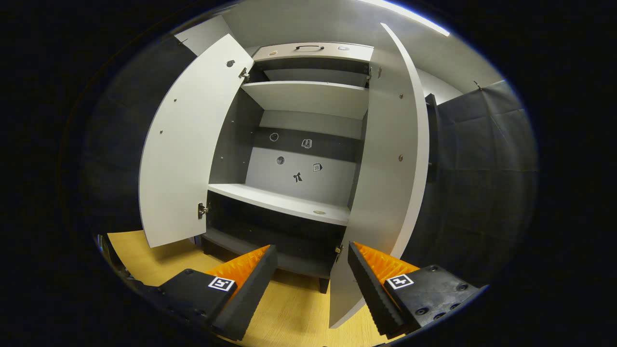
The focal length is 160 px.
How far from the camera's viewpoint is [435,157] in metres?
0.751

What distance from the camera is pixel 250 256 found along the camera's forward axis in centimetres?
11.2

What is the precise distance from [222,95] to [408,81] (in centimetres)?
51.2

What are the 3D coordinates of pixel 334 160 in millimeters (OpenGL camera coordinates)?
(111, 83, -656)

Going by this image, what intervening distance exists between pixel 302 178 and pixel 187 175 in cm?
46.6

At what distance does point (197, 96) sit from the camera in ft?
0.944

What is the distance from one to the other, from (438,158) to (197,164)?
1.233m

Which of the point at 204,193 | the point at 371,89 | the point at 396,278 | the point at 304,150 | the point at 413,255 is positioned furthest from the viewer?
the point at 413,255

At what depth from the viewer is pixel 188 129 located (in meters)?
0.307

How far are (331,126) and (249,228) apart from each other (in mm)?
669

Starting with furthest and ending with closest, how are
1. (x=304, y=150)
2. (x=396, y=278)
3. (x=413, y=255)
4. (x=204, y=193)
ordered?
(x=413, y=255) > (x=304, y=150) > (x=204, y=193) > (x=396, y=278)

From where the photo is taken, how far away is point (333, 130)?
652 mm

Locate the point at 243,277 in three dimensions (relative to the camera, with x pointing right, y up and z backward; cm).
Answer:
(-4.6, -8.0, -7.9)

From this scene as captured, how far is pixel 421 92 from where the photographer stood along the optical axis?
116 millimetres

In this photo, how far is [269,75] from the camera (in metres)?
0.583

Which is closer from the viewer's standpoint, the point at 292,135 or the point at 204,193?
the point at 204,193

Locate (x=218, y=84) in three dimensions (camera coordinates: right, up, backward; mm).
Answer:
(-290, 334, -339)

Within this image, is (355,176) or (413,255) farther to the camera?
(413,255)

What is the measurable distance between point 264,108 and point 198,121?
40.8 centimetres

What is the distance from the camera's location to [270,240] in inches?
23.86

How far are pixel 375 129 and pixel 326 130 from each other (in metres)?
0.397

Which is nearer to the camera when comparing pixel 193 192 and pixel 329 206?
pixel 193 192

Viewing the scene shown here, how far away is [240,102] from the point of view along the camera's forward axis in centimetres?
49.6
